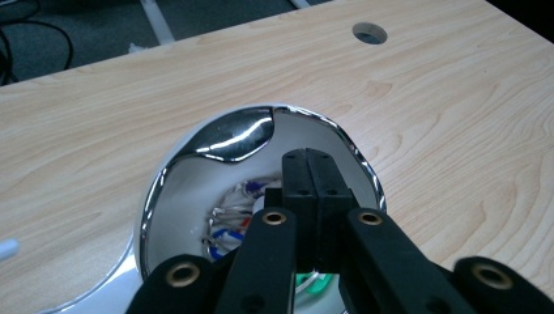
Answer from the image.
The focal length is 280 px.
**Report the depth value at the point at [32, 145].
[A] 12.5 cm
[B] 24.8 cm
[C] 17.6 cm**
B

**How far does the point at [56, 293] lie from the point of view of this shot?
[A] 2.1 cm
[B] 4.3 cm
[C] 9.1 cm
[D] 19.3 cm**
D

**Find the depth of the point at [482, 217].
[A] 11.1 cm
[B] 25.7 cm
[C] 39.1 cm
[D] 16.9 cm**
B

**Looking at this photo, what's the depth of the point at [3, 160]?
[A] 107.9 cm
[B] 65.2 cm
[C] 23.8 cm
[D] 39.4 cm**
C

